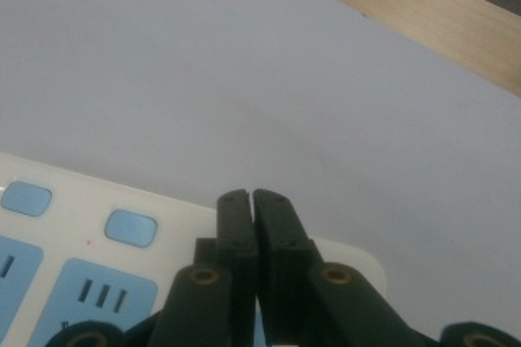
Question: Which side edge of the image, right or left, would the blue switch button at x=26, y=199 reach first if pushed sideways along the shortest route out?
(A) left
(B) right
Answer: (A)

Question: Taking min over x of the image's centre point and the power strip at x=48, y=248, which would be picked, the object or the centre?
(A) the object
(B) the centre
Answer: (A)

